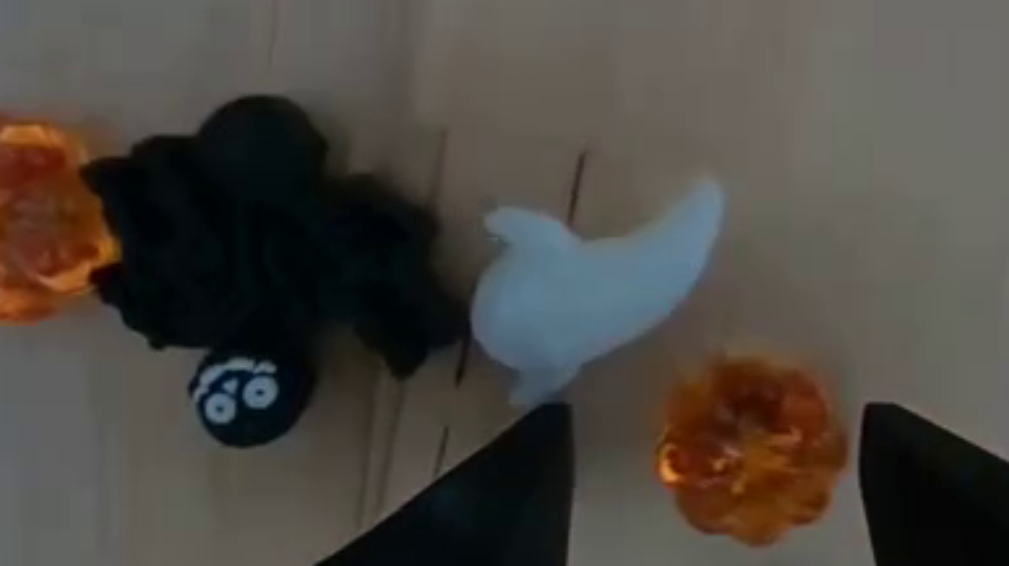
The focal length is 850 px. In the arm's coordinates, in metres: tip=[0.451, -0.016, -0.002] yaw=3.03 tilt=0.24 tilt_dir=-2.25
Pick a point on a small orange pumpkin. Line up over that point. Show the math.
Small orange pumpkin: at (752, 447)
Going straight down, the gripper lands at: (709, 436)
Gap right in the image: about 0.004 m
Gap up in the image: about 0.001 m
Image right, in the arm's axes = (cos(yaw), sin(yaw)) = (cos(3.03), sin(3.03)) = (-0.994, 0.111)
Image up, in the arm's axes = (-sin(yaw), cos(yaw)) = (-0.111, -0.994)
Move = gap right * image right + gap up * image up = 0.004 * (-0.994, 0.111) + 0.001 * (-0.111, -0.994) = (-0.004, -0.001) m
New position = tip + move = (0.451, -0.016) + (-0.004, -0.001) = (0.447, -0.017) m
Distance to move = sqrt((-0.004)^2 + (-0.001)^2) = 0.004 m
Already lined up (within 0.02 m)? 0.004 < 0.02, so yes
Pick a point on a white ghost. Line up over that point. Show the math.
White ghost: at (585, 290)
Going straight down, the gripper lands at: (709, 436)
Gap right in the image: about -0.016 m
Gap up in the image: about 0.020 m
Image right, in the arm's axes = (cos(yaw), sin(yaw)) = (cos(3.03), sin(3.03)) = (-0.994, 0.111)
Image up, in the arm's axes = (-sin(yaw), cos(yaw)) = (-0.111, -0.994)
Move = gap right * image right + gap up * image up = -0.016 * (-0.994, 0.111) + 0.020 * (-0.111, -0.994) = (0.014, -0.022) m
New position = tip + move = (0.451, -0.016) + (0.014, -0.022) = (0.465, -0.038) m
Distance to move = sqrt(0.014^2 + (-0.022)^2) = 0.026 m
Already lined up (within 0.02 m)? 0.026 >= 0.02, so no
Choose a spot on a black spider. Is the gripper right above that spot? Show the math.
Black spider: at (262, 251)
Going straight down, the gripper lands at: (709, 436)
Gap right in the image: about -0.051 m
Gap up in the image: about 0.025 m
Image right, in the arm's axes = (cos(yaw), sin(yaw)) = (cos(3.03), sin(3.03)) = (-0.994, 0.111)
Image up, in the arm's axes = (-sin(yaw), cos(yaw)) = (-0.111, -0.994)
Move = gap right * image right + gap up * image up = -0.051 * (-0.994, 0.111) + 0.025 * (-0.111, -0.994) = (0.048, -0.031) m
New position = tip + move = (0.451, -0.016) + (0.048, -0.031) = (0.499, -0.047) m
Distance to move = sqrt(0.048^2 + (-0.031)^2) = 0.057 m
Lined up (within 0.02 m)? 0.057 >= 0.02, so no
